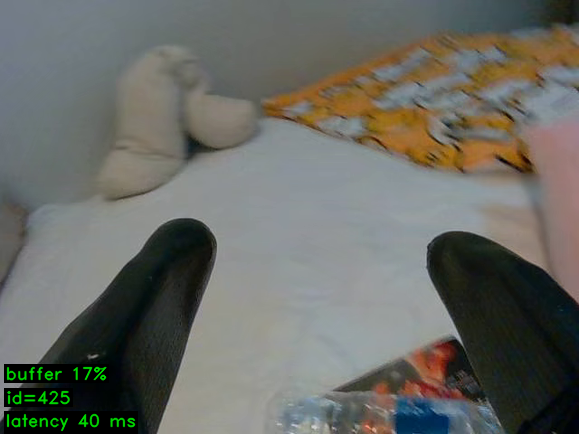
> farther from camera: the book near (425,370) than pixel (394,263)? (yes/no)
no
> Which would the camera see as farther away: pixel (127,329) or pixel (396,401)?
pixel (396,401)
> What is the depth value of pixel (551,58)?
about 84.4 cm
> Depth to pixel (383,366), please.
about 34.9 cm
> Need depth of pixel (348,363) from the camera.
about 37.2 cm
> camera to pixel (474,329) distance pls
about 8.4 cm
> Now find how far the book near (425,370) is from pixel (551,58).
about 86.8 cm
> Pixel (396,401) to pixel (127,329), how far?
about 25.7 cm
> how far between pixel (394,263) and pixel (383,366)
about 16.1 cm
